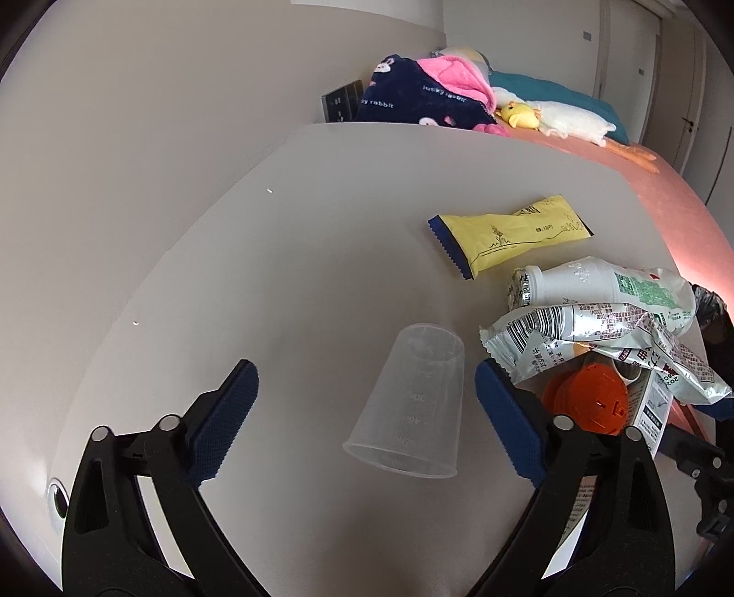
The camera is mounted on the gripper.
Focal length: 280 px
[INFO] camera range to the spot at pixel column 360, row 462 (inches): 4.3
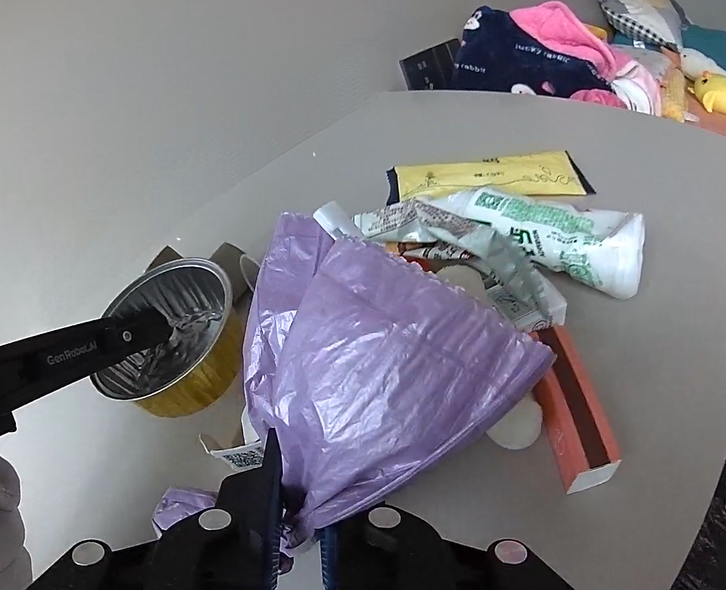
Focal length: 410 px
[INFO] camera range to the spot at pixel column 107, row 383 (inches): 6.2
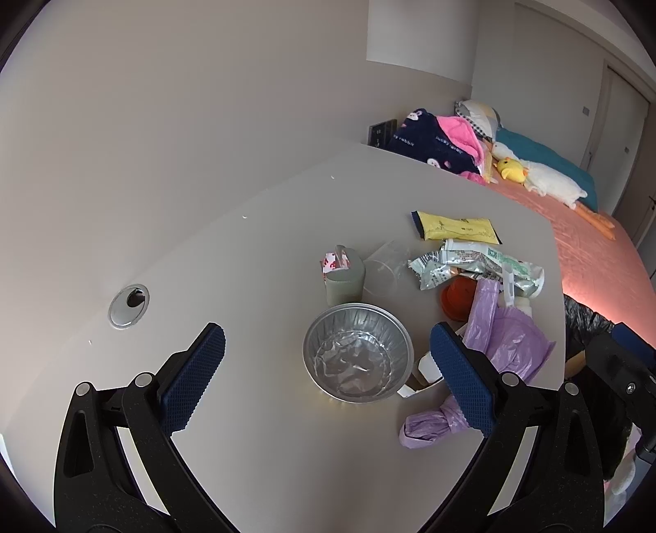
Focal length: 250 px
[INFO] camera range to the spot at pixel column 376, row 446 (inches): 6.0
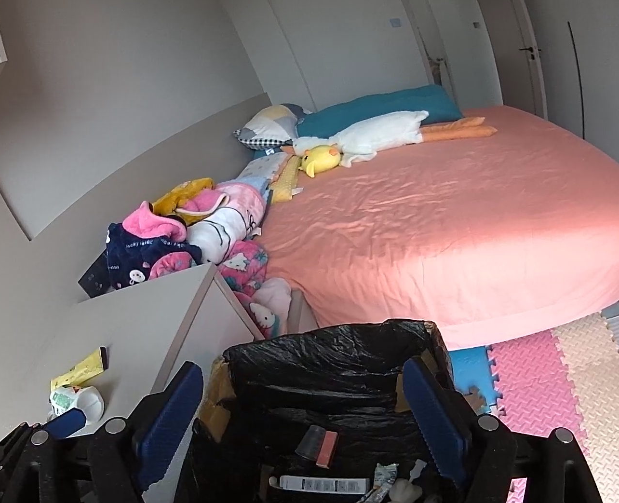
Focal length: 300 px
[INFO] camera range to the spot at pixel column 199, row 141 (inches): 54.0
